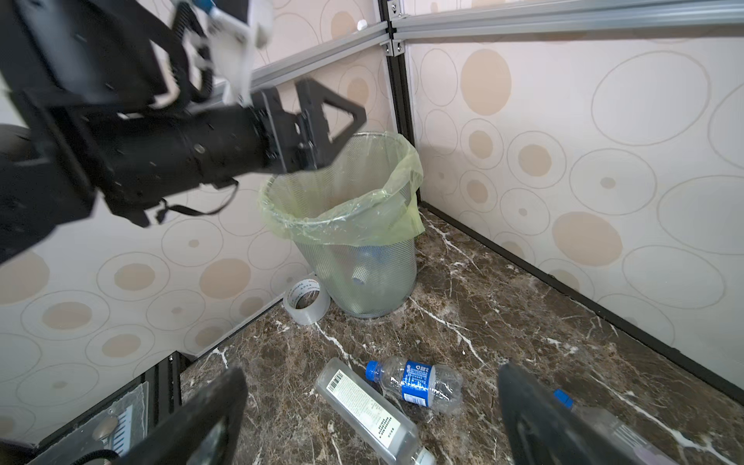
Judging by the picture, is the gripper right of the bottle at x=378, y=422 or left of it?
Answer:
Left
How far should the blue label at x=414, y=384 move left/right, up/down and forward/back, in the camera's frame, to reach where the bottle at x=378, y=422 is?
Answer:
Left: 5.7 centimeters, down: 3.6 centimeters and back: 2.5 centimeters
